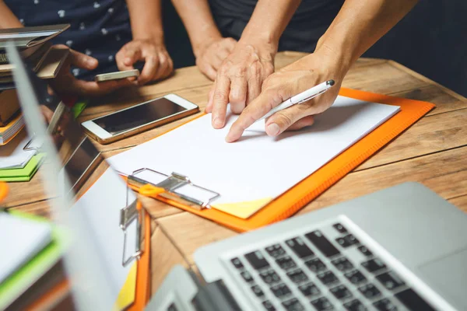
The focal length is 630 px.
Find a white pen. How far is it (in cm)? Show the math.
Position in the image: (300, 98)
Endpoints: (254, 122), (333, 82)
Size in pixels = sqrt((333 - 254)**2 + (122 - 82)**2) = 89 px
Physical size ~ 9.4 cm
Distance from the camera = focal length * physical size / size in pixels = 630 * 9.4 / 89 = 66.5 cm
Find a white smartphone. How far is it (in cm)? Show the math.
Position in the image: (139, 117)
Endpoints: (86, 131), (195, 105)
Size in pixels = sqrt((195 - 86)**2 + (131 - 105)**2) = 112 px
Physical size ~ 13.2 cm
Distance from the camera = focal length * physical size / size in pixels = 630 * 13.2 / 112 = 74.2 cm
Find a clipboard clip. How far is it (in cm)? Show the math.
Position in the image: (173, 187)
Endpoints: (129, 175), (214, 199)
Size in pixels = sqrt((214 - 129)**2 + (199 - 175)**2) = 88 px
Physical size ~ 8.3 cm
Distance from the camera = focal length * physical size / size in pixels = 630 * 8.3 / 88 = 59.4 cm
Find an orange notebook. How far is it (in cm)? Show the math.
Position in the image: (314, 179)
Endpoints: (208, 218), (433, 106)
Size in pixels = sqrt((433 - 208)**2 + (218 - 106)**2) = 251 px
Physical size ~ 24.0 cm
Distance from the camera = focal length * physical size / size in pixels = 630 * 24.0 / 251 = 60.2 cm
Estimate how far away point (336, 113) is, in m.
0.72
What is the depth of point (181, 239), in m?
0.55
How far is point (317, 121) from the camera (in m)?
0.71
